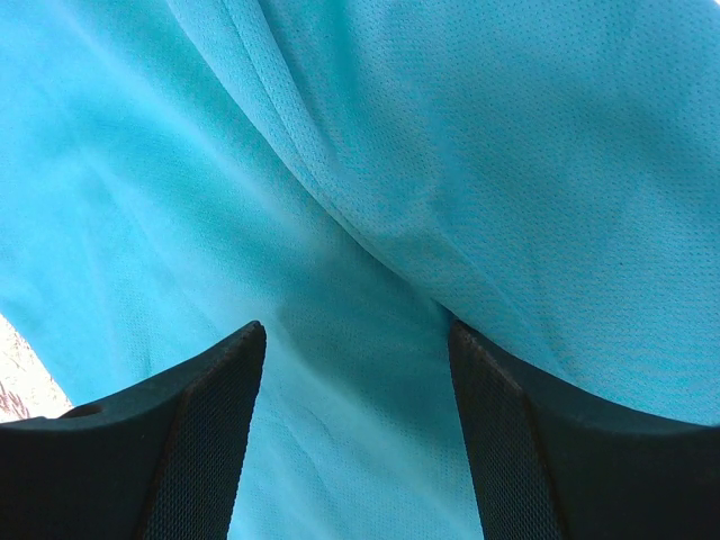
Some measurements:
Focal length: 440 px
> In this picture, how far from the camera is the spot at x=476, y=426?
approximately 11.7cm
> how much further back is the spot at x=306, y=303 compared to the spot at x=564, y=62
approximately 5.4cm
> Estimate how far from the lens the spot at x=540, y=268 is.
approximately 12.5cm
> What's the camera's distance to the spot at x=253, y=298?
approximately 17.2cm
